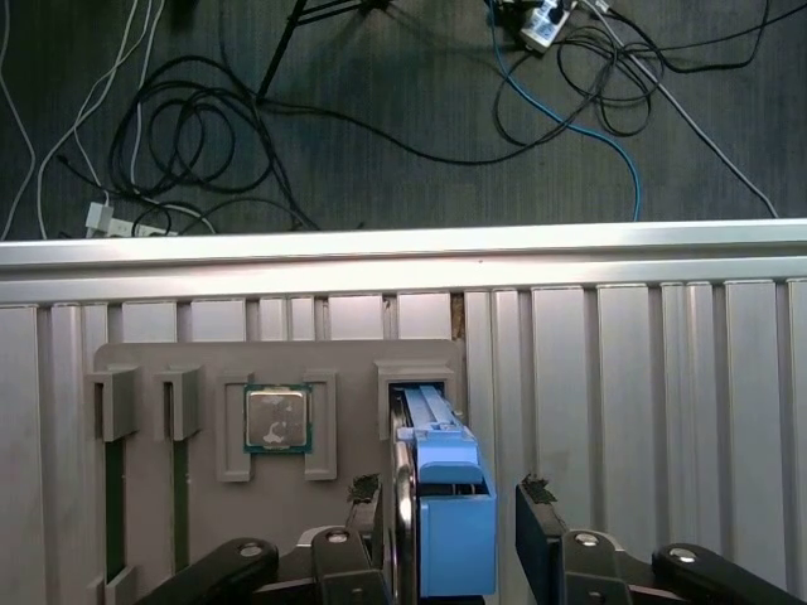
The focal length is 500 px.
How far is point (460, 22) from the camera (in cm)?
113.5
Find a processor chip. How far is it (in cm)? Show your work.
Position in the image: (275, 409)
Edges: (277, 386), (277, 450)
Span in pixels = 450 - 386 = 64 px
Physical span ≈ 3.5 cm
Depth = focal length · physical span / span in pixels = 500 · 3.5 / 64 = 27.3 cm
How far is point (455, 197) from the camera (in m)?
1.132
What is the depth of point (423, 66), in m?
1.131
